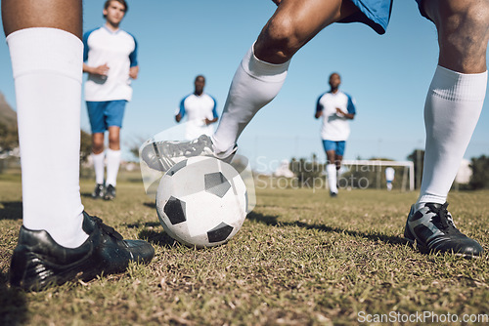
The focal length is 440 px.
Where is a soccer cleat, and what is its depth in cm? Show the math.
Location: (73, 262)
Edge pixels: (10, 266), (151, 245)
Apparent size = √((151 - 10)² + (266 - 245)²) = 143 px
Actual size ≈ 24.9 cm
Distance from the camera = focal length · actual size / apparent size = 440 · 24.9 / 143 = 76.6 cm
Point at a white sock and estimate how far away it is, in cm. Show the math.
Location: (50, 129)
Edge pixels: (42, 29), (60, 244)
Apparent size = √((60 - 42)² + (244 - 29)²) = 216 px
Actual size ≈ 36.1 cm
Distance from the camera = focal length · actual size / apparent size = 440 · 36.1 / 216 = 73.5 cm
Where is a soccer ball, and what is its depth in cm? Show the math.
Location: (201, 202)
Edge pixels: (156, 205), (246, 198)
Apparent size = √((246 - 156)² + (205 - 198)²) = 90 px
Actual size ≈ 20.9 cm
Distance from the camera = focal length · actual size / apparent size = 440 · 20.9 / 90 = 102.2 cm
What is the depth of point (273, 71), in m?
0.97
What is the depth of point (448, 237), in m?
0.97
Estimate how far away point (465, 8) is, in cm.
95.6
